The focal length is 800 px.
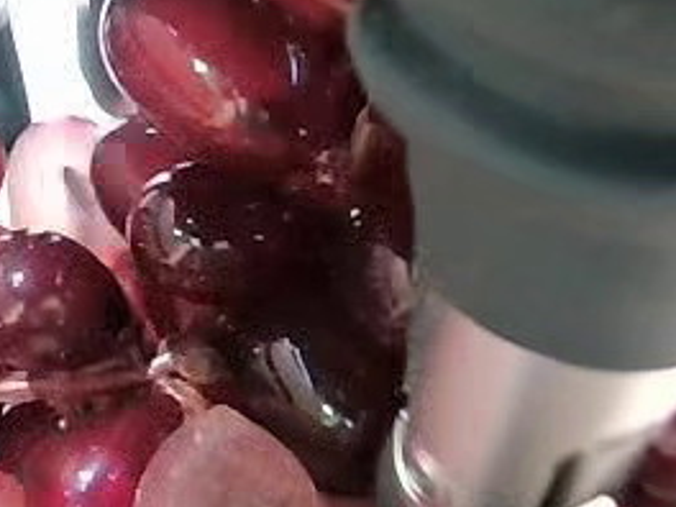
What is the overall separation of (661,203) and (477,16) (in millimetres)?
16

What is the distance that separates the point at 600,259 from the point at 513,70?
15mm

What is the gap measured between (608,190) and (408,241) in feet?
0.160

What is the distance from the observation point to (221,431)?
0.301ft

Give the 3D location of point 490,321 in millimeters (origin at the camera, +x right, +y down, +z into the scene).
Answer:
(11, 5, 66)

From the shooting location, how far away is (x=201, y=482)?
0.088 meters

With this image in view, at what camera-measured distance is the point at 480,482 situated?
0.076 m

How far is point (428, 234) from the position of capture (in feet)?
0.211

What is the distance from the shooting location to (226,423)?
9.3 cm

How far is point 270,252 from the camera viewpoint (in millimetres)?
101

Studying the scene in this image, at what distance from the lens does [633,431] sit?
73 mm

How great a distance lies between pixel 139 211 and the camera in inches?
3.83

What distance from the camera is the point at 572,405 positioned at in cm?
7.0

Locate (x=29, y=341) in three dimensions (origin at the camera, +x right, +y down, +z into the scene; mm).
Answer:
(-39, 11, 97)

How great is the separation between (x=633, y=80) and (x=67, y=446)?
76 mm

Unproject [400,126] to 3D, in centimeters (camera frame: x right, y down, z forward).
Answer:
(0.4, -0.9, 6.0)
